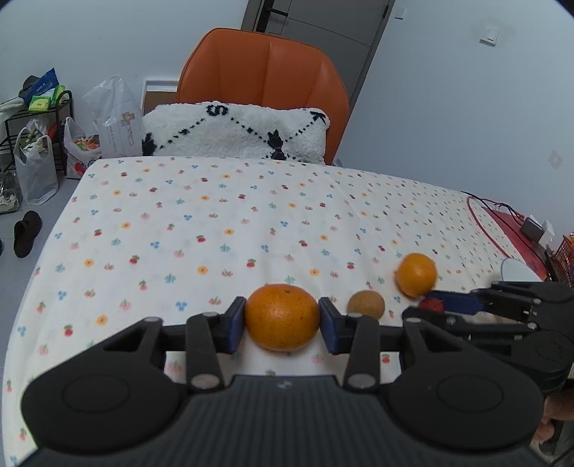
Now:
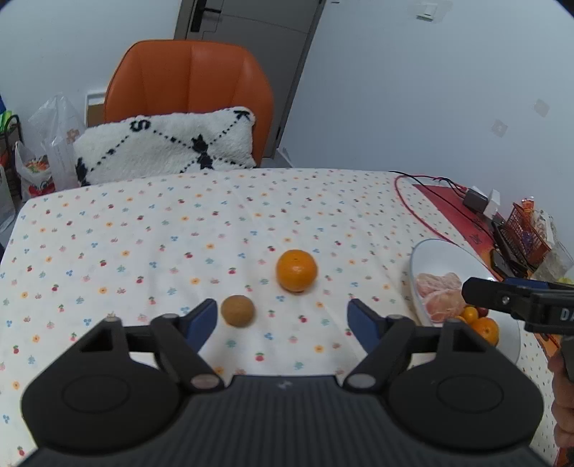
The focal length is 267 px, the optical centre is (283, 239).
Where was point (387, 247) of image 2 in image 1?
[472, 262]
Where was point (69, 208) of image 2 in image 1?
[151, 174]
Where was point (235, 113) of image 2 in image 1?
[312, 114]
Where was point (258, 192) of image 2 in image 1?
[358, 191]
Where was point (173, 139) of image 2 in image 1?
[250, 130]
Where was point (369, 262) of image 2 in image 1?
[462, 273]
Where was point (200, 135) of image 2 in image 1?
[276, 131]
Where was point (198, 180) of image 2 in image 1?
[299, 170]
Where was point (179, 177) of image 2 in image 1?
[278, 163]
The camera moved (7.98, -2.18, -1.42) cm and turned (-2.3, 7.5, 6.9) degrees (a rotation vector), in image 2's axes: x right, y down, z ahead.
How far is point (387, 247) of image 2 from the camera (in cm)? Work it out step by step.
In image 1: (472, 262)
Lens distortion: too large to triangulate
Depth ≈ 34.9 cm
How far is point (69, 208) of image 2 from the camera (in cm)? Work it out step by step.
In image 1: (151, 174)
Lens distortion: too large to triangulate
Depth ≈ 24.2 cm
